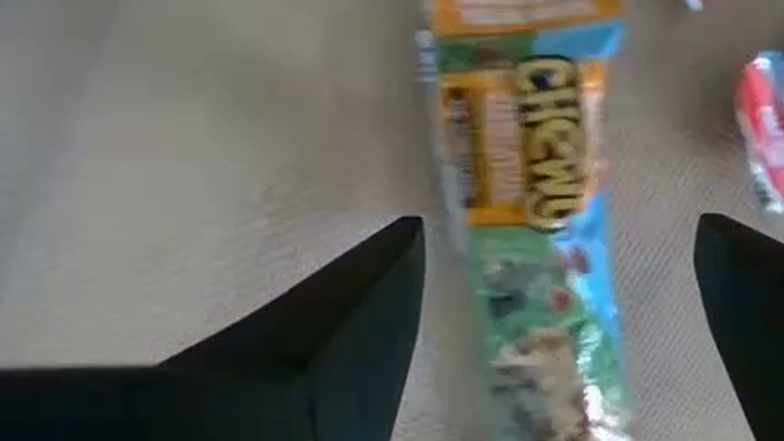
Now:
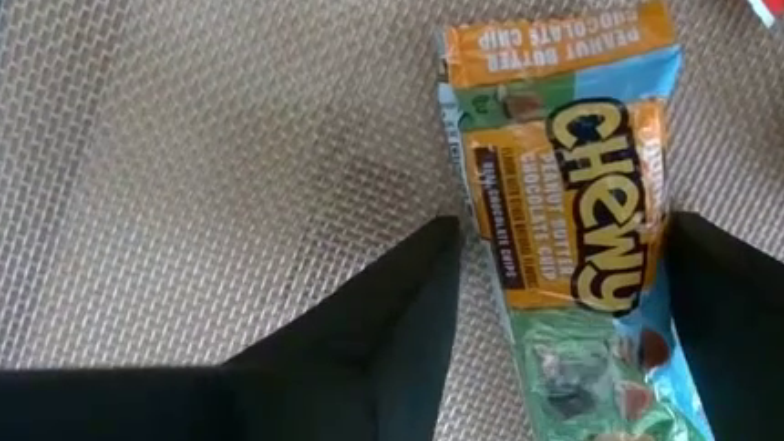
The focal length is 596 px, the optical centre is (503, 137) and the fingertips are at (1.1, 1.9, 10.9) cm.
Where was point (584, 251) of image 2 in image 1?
[532, 178]
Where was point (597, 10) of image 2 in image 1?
out of view
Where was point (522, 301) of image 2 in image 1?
[477, 218]
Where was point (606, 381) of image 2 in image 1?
[539, 287]
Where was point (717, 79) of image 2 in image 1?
[649, 48]
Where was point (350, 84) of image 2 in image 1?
[341, 16]
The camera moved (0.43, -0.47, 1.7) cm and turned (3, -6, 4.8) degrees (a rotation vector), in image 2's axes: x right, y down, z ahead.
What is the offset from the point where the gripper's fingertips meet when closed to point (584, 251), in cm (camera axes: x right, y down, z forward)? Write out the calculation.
In image 1: (532, 178)
Lens distortion: small
Corrected for the turn = (532, 178) rotated by (-3, 6, -4.8) degrees = (600, 205)
Parallax in y = 205 - 251 = -46 px
Pixels from centre = 205 - 137 = 68 px
Depth = (focal length × move down - pixels from centre × move ahead) / parallax = (596 × (-0.47) - 68 × 1.7) / (-46) = (-280.12 - 115.6) / (-46) = -395.72 / (-46) = 8.6 cm
Right of the camera = (x - centre x) × depth / focal length = (584 - 503) × 8.6 / 596 = 1.2 cm
Down from the camera = (y - centre y) × depth / focal length = (251 - 137) × 8.6 / 596 = 1.6 cm
Offset = (right, down, depth) - fingertips = (1.2, 1.6, 8.6) - (1.1, 1.9, 10.9) = (0.1, -0.3, -2.3) cm
Would the fingertips close on that exact spot? maybe
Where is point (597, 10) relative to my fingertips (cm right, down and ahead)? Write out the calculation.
In image 1: out of view, so can't triangulate
Depth ≈ 8.9 cm
Right of the camera = (x - centre x) × depth / focal length = (597 - 503) × 8.9 / 596 = 1.4 cm
Down from the camera = (y - centre y) × depth / focal length = (10 - 137) × 8.9 / 596 = -1.9 cm
Offset = (right, down, depth) - fingertips = (1.4, -1.9, 8.9) - (1.1, 1.9, 10.9) = (0.3, -3.8, -2.0) cm
Would the fingertips close on that exact spot? no
